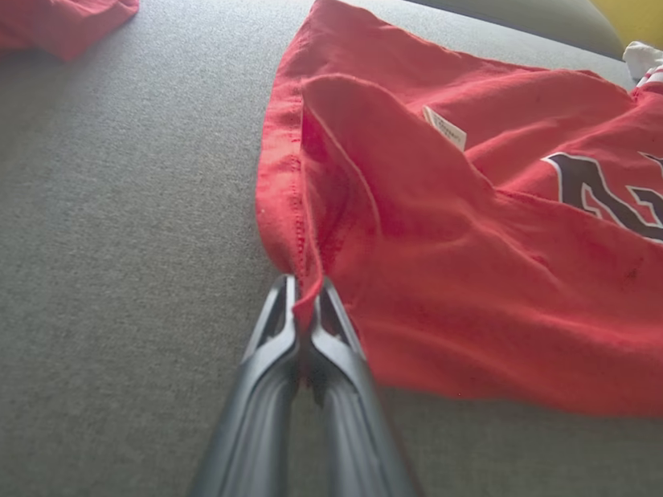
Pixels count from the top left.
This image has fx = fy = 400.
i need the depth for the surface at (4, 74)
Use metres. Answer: The depth is 0.158 m.
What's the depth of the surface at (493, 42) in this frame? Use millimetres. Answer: Its depth is about 303 mm.
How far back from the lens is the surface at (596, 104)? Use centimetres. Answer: Roughly 23.7 cm from the viewpoint.
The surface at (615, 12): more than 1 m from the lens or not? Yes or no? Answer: No.
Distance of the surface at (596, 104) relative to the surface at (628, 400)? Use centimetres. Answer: 17.7 cm
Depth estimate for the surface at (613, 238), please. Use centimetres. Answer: That's 16.4 cm.
